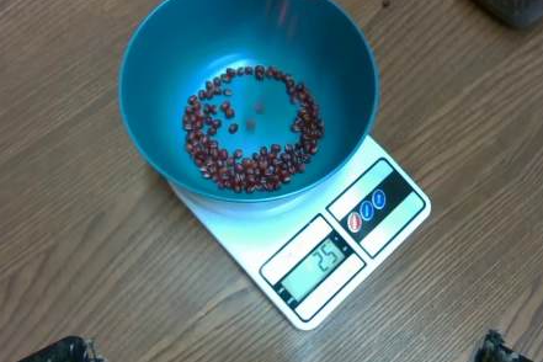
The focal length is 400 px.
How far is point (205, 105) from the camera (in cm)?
31.3
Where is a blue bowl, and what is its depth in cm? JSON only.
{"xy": [202, 35], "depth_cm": 30.3}
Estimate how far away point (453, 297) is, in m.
0.326
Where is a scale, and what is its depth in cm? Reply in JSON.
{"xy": [308, 241], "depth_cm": 31.2}
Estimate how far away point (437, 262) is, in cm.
33.4
